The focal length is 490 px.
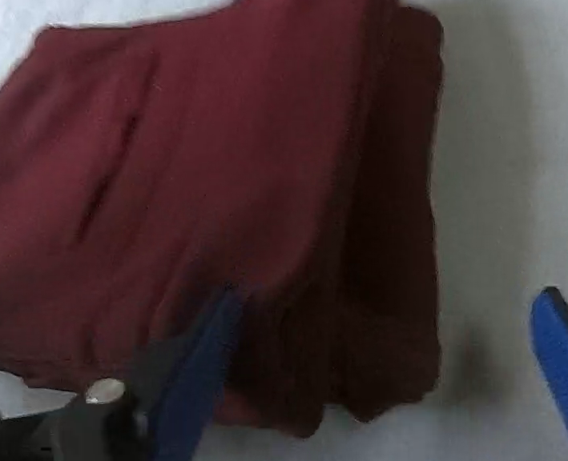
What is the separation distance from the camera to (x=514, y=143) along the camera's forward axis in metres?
0.175

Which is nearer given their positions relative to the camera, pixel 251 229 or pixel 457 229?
pixel 251 229

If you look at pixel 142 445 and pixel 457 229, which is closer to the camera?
pixel 142 445

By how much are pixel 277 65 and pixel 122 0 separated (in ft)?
0.945

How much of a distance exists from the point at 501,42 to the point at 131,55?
0.172 m

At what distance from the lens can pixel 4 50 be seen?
44.1 centimetres

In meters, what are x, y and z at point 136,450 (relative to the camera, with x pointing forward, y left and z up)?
(0.077, 0.027, -0.038)

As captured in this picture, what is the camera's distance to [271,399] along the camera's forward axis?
126 mm

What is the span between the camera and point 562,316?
0.096 meters

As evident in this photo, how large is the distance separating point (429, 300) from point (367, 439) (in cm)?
5.4

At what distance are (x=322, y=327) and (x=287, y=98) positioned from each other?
2.92 inches

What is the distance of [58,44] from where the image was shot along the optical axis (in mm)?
246

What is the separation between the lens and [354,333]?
13.7 centimetres

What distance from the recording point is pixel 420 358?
135mm

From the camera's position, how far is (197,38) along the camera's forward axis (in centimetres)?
19.5

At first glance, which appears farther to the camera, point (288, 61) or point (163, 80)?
point (163, 80)

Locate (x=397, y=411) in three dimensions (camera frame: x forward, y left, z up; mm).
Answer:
(156, -36, -62)
